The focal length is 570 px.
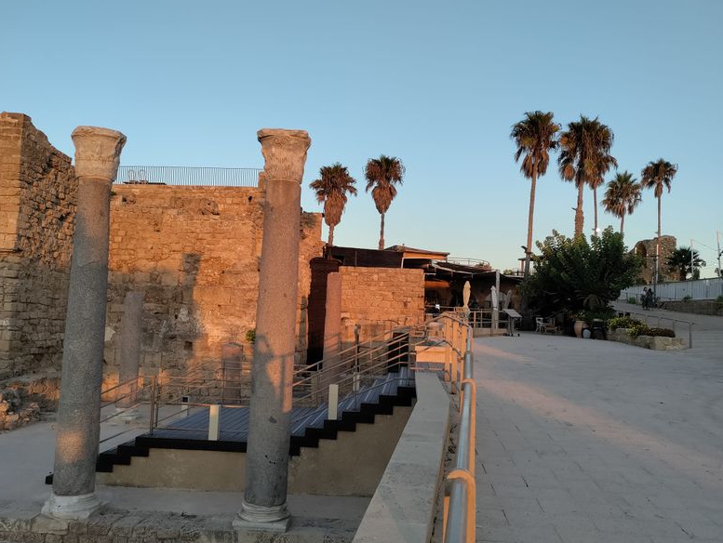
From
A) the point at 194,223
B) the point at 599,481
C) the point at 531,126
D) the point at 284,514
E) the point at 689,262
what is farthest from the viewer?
the point at 689,262

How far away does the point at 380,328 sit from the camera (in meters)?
20.1

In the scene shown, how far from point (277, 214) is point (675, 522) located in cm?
481

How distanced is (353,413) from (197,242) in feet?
36.2

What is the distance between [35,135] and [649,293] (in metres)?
32.5

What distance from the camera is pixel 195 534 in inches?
269

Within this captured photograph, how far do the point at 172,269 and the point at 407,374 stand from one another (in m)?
10.4

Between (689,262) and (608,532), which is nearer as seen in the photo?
(608,532)

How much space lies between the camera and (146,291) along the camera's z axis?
17.8 metres

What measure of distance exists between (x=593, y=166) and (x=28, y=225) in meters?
28.3

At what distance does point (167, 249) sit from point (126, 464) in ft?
33.0

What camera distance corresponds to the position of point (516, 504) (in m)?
4.17

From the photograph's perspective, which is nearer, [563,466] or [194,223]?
[563,466]

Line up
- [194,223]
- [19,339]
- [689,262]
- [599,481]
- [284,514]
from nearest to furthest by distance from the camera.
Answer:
[599,481] < [284,514] < [19,339] < [194,223] < [689,262]

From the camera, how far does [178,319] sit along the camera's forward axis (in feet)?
58.0

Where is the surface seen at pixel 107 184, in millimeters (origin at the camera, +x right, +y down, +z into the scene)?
(-3395, -1162, 7565)

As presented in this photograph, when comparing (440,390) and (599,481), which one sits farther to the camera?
(440,390)

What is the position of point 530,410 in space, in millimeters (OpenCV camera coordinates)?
(2310, 1898, 7742)

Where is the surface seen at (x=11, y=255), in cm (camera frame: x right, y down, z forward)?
(-817, -38, 1322)

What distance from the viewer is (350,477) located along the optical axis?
27.6 ft

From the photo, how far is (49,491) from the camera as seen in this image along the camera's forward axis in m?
8.26

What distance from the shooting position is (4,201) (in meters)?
13.2

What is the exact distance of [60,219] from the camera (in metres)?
15.1
